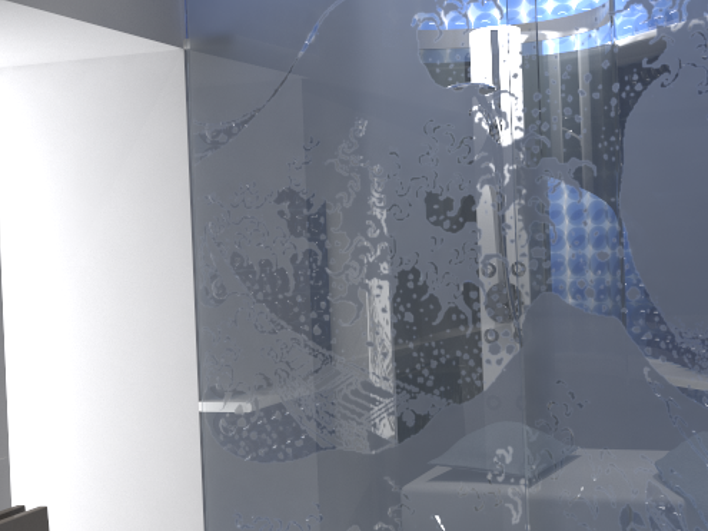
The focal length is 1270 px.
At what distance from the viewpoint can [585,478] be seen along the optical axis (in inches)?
137

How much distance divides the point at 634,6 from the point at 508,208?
2.11 ft

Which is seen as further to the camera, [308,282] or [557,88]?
[308,282]

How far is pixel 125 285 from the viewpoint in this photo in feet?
13.3

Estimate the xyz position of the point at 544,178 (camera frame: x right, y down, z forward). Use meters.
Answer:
(0.52, -0.24, 3.50)

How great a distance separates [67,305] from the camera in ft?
13.5

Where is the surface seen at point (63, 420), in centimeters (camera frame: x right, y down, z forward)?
(-95, 50, 415)

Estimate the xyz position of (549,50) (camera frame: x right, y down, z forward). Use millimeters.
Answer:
(538, -590, 3478)

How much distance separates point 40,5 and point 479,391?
1588 mm

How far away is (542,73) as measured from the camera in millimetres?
3486

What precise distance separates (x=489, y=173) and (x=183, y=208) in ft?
3.27

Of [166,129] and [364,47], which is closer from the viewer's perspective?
[364,47]

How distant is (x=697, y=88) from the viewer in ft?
11.0

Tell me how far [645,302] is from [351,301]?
0.86 m

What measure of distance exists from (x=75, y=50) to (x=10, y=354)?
1046 mm

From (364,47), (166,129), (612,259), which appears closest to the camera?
(612,259)

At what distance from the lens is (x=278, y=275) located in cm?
383

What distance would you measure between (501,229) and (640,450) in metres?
0.71

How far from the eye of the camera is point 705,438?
11.0 ft

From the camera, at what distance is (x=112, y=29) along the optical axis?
353 centimetres

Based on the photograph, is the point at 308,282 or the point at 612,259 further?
the point at 308,282

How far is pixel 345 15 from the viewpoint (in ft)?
12.2

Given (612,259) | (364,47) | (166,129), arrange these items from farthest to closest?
(166,129) → (364,47) → (612,259)
